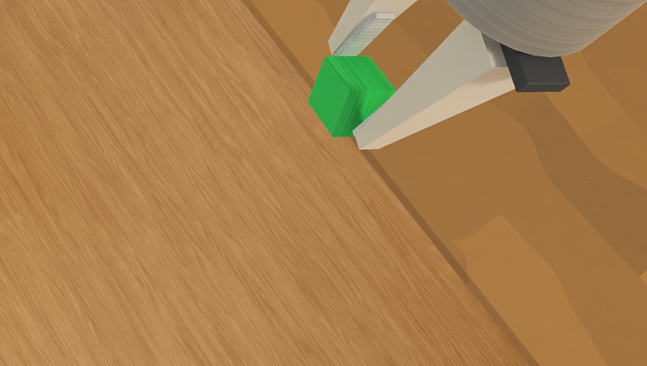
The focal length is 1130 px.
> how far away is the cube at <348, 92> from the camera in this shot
16.6 in.
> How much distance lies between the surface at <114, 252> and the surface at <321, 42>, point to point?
35.3 in.
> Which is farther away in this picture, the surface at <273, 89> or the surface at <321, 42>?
The surface at <273, 89>.
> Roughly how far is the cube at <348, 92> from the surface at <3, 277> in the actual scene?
51.0 in.
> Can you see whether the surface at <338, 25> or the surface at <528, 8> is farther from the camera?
The surface at <338, 25>.
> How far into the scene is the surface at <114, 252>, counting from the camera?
63.0 in.
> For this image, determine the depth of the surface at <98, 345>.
61.3 in.
